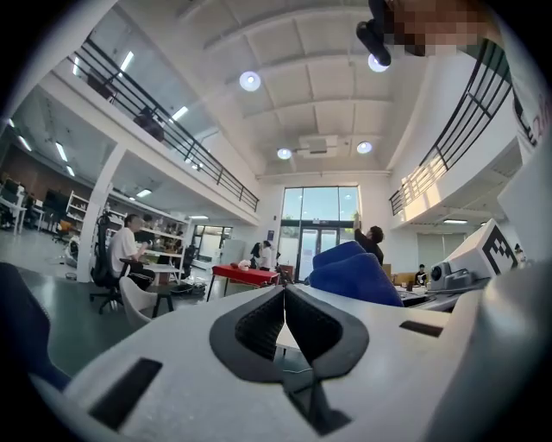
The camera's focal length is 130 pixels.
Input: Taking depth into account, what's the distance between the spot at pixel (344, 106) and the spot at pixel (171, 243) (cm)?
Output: 663.3
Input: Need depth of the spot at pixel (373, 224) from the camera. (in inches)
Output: 174.6
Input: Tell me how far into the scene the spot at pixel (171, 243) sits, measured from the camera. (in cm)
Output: 251.1
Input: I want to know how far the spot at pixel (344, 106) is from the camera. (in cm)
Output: 341.9
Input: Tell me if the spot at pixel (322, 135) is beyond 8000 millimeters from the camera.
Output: Nope.
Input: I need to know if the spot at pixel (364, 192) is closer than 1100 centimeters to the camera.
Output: Yep.
